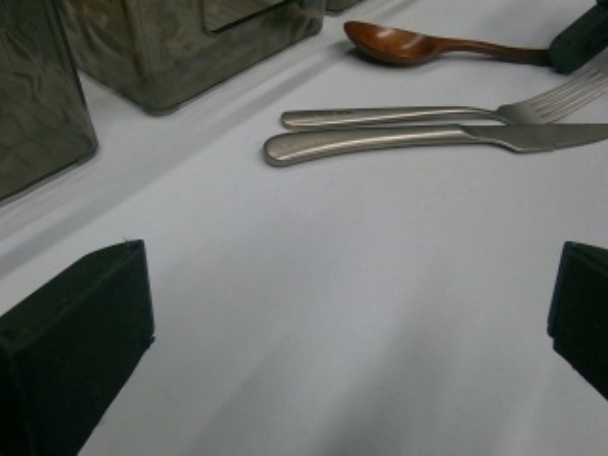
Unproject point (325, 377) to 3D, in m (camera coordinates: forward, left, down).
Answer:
(0.135, -0.007, 0.049)

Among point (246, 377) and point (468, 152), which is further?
point (468, 152)

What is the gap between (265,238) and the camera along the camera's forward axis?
0.554 feet

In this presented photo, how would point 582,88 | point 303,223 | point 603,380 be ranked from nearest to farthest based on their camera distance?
1. point 603,380
2. point 303,223
3. point 582,88

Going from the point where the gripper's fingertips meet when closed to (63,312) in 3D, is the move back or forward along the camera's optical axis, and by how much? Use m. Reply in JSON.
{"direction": "back", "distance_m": 0.052}

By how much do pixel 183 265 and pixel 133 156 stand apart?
0.219 ft

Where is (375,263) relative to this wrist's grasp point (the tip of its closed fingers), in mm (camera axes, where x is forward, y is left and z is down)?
(53, -17, 7)

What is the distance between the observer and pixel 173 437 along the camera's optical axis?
0.391 feet

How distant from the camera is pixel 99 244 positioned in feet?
0.52

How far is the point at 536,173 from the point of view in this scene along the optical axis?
0.21 meters

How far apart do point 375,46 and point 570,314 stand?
22.6 centimetres

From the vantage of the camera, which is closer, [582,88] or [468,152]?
[468,152]

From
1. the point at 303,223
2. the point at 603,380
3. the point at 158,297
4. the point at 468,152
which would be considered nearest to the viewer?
the point at 603,380

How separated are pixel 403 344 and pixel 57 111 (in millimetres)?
160

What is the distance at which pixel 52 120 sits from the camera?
164 mm

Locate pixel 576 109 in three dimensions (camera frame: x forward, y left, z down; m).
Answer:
(0.253, -0.172, -0.075)

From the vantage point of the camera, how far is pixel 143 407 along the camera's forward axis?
0.405 feet

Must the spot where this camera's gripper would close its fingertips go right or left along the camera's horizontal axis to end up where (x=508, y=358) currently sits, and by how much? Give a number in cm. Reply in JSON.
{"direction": "right", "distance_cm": 6.1}

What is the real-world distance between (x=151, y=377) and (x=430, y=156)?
0.16m

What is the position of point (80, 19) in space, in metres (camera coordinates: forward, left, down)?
(0.198, 0.106, -0.099)

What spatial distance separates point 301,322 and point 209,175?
0.08 metres

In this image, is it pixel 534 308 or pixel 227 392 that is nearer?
pixel 227 392

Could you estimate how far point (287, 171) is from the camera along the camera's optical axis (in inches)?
7.70

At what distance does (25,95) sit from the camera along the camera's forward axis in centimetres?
15.1

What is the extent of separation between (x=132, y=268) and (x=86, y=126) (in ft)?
0.42

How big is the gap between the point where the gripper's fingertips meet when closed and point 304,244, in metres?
0.06

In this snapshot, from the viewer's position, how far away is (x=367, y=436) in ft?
0.41
